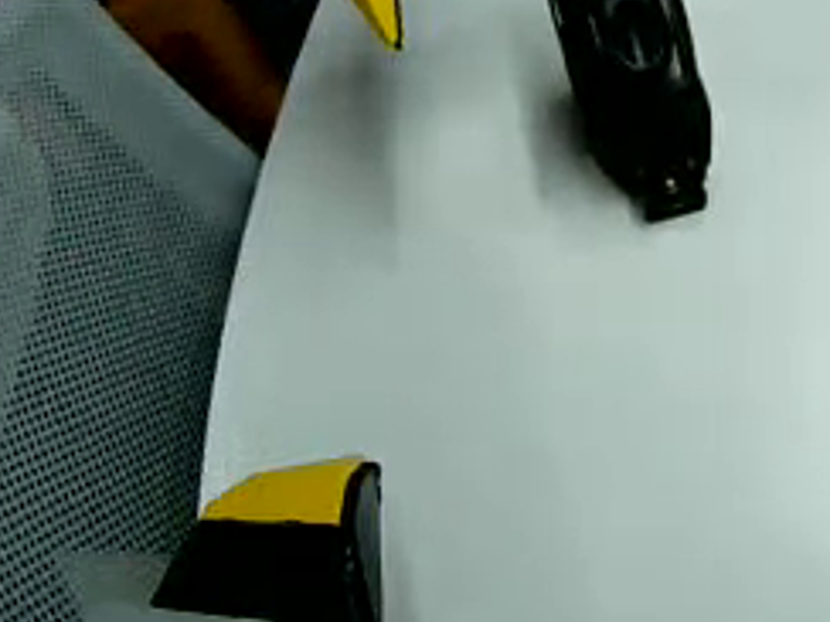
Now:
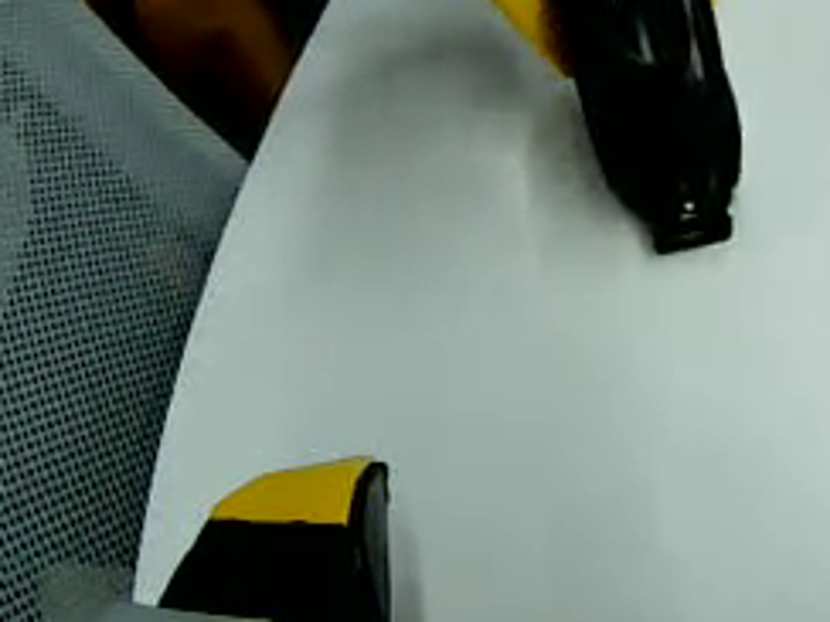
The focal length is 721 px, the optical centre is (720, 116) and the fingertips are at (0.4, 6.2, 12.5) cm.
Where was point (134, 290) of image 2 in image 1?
[163, 287]
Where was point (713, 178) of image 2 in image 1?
[690, 159]
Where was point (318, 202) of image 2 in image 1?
[332, 196]
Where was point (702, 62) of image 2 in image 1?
[680, 64]
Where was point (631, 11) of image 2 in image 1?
[625, 25]
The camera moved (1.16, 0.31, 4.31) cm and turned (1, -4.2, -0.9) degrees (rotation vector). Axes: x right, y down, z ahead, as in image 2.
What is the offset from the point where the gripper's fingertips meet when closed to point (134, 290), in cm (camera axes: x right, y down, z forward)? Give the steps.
Same point in image 1: (163, 287)
Lens distortion: too large to triangulate
Depth ≈ 21.7 cm
Right of the camera ≈ -24.0 cm
Down from the camera ≈ 7.1 cm
Offset = (right, down, depth) - fingertips = (-24.0, 7.1, 21.7) - (0.4, 6.2, 12.5) = (-24.4, 0.9, 9.2) cm
Between the fingers? no
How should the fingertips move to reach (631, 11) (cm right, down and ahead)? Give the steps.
Same point in image 1: (625, 25)
Lens distortion: small
Without the rotation = (625, 25) rotated by (-1, 4.2, 0.9) degrees = (680, 37)
Shift in x = 680 - 631 = 49 px
Pixels from centre = 680 - 720 = -40 px
Depth = (focal length · move right - pixels from centre · move ahead) / shift = (721 · 1.16 - (-40) · 4.31) / 49 = (836.36 - (-172.4)) / 49 = 1008.76 / 49 = 20.6 cm
Right of the camera = (x - centre x) · depth / focal length = (631 - 720) · 20.6 / 721 = -2.5 cm
Down from the camera = (y - centre y) · depth / focal length = (11 - 116) · 20.6 / 721 = -3.0 cm
Offset = (right, down, depth) - fingertips = (-2.5, -3.0, 20.6) - (0.4, 6.2, 12.5) = (-2.9, -9.2, 8.1) cm
Between the fingers? no
